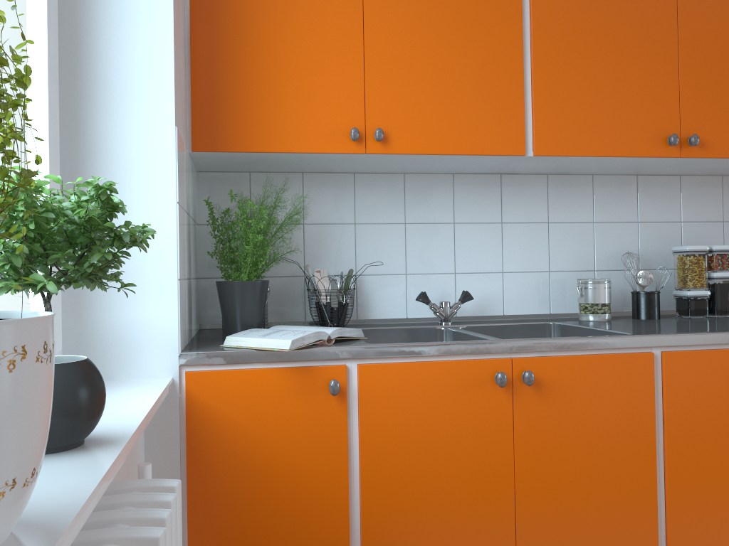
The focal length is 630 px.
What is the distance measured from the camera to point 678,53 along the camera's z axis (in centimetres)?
210

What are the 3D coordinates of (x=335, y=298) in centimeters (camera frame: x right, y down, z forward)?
(-3, 11, 219)

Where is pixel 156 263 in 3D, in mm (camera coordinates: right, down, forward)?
(-455, -6, 1521)

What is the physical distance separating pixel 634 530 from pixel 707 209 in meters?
1.40

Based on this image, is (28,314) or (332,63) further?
(332,63)

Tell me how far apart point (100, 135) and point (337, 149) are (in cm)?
69

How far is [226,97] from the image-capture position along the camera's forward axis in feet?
6.10

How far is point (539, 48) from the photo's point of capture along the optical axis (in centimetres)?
202

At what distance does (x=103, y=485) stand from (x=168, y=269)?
2.53 ft

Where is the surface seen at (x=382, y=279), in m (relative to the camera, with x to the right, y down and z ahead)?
(0.13, 0.05, 2.29)

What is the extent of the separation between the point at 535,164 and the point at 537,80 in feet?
0.97

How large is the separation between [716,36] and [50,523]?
2381mm

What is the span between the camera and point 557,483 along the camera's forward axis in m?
1.67

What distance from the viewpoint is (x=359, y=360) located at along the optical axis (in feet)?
5.27

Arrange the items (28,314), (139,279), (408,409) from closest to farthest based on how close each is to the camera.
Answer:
(28,314) < (139,279) < (408,409)

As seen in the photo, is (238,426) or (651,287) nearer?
(238,426)

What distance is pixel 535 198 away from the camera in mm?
2395

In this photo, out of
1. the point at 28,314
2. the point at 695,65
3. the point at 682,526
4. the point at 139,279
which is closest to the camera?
the point at 28,314

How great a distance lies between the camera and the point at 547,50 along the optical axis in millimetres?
2023

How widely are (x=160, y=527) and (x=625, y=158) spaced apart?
185 centimetres

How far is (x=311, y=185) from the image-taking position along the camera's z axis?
226 cm

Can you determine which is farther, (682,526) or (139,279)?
(682,526)

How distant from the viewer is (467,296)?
7.25ft
